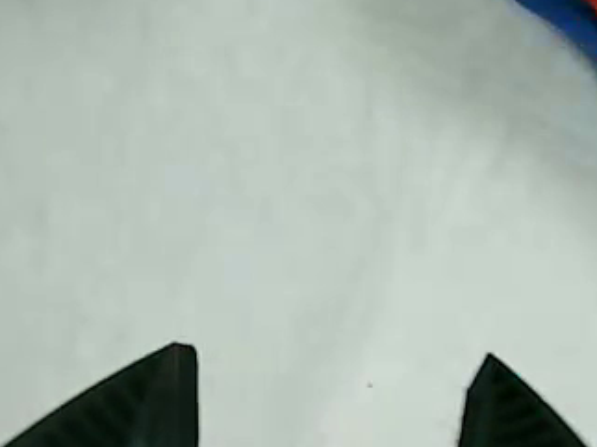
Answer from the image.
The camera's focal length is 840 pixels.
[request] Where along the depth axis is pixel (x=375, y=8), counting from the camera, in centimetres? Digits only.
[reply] 24.0
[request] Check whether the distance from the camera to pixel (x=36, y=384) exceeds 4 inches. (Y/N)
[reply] Y
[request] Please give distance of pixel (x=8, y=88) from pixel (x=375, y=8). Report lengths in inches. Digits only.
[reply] 4.1
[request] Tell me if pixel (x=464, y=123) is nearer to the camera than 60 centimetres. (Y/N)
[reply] Y
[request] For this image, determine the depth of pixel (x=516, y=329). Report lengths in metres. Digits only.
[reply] 0.269
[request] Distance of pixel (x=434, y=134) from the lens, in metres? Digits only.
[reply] 0.251
